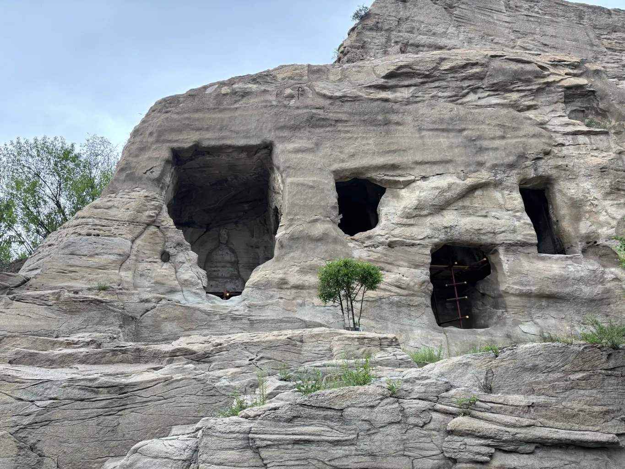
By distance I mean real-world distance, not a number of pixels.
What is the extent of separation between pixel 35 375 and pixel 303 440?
3.32 m

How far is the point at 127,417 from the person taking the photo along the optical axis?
19.9 feet

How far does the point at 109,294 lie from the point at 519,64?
11030 millimetres

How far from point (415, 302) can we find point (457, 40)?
9.75 meters

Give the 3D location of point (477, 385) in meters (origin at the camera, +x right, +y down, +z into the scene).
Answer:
(1.81, 1.65, 5.99)

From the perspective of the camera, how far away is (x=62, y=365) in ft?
22.6

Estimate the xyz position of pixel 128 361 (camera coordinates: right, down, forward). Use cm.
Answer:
(-242, 167, 720)

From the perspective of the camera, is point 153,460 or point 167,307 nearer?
point 153,460

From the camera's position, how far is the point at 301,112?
1237 centimetres

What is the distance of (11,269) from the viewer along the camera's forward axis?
12.7 metres

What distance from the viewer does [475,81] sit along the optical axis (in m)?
13.5

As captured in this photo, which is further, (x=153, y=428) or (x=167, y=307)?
(x=167, y=307)

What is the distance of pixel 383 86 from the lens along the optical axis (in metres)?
13.2

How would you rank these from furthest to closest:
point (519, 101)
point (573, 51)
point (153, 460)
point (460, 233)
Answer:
point (573, 51) → point (519, 101) → point (460, 233) → point (153, 460)

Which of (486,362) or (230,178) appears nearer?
(486,362)

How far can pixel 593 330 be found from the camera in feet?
32.6

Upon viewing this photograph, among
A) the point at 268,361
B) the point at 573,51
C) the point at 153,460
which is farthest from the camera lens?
the point at 573,51

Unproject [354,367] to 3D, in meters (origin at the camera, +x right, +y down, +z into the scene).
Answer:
(0.50, 1.59, 6.53)

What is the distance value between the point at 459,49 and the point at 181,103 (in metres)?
7.84

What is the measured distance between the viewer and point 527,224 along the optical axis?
11.3 meters

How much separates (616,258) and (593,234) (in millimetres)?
631

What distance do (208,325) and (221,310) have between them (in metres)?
0.43

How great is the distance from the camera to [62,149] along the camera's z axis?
19.1 meters
